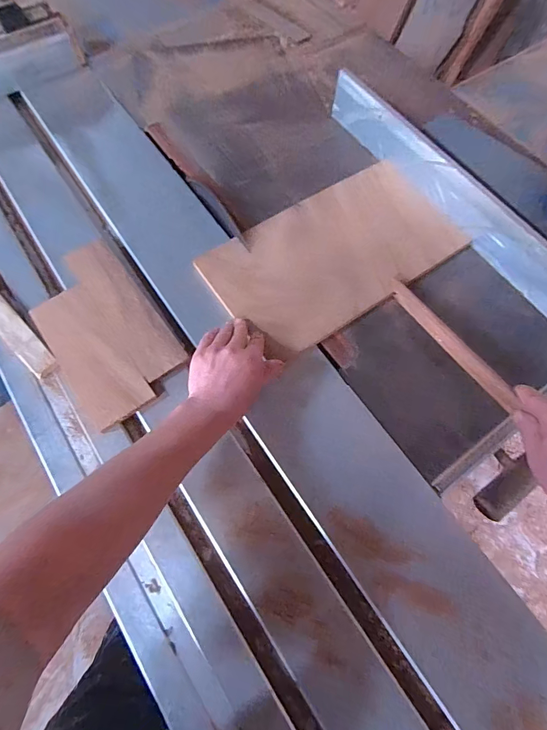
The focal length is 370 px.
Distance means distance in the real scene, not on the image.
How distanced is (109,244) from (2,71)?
42.4 centimetres

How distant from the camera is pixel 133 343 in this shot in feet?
1.639

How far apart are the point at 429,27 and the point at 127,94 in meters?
1.624

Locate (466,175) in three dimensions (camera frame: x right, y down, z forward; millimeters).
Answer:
(277, -272, 532)

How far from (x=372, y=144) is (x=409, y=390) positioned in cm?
44.0

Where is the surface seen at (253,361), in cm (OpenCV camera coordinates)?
(-2.3, -0.4, 42.7)

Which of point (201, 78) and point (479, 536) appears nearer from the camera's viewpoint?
point (201, 78)

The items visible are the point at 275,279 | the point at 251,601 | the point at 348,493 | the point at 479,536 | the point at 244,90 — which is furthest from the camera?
the point at 479,536

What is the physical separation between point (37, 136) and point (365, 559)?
848 mm

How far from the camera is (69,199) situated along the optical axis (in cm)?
60.9

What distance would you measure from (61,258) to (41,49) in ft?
1.462

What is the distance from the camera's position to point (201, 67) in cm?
71.9

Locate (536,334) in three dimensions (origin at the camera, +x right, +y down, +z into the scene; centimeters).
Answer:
(38.2, -4.4, 53.6)

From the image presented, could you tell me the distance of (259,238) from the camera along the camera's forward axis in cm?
56.7

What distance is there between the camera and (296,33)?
770 millimetres

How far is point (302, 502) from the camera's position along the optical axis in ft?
1.460

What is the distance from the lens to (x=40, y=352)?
492mm

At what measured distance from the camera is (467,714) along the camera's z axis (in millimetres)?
371

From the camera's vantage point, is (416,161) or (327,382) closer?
(327,382)

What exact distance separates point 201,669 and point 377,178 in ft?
2.314

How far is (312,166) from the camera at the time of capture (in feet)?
2.086

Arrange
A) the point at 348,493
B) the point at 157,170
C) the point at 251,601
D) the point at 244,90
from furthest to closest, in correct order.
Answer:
the point at 244,90
the point at 157,170
the point at 348,493
the point at 251,601

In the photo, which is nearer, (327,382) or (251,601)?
(251,601)
